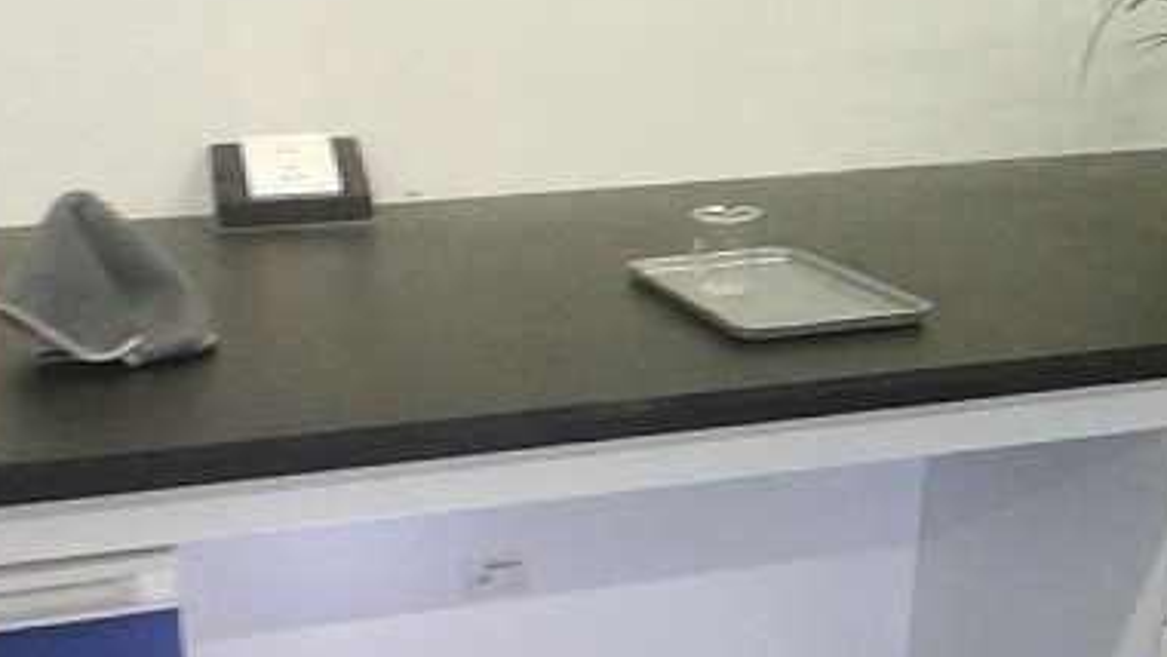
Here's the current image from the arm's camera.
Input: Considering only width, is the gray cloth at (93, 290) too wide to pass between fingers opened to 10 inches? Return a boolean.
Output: False
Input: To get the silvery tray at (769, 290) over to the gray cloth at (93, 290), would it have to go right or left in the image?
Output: left
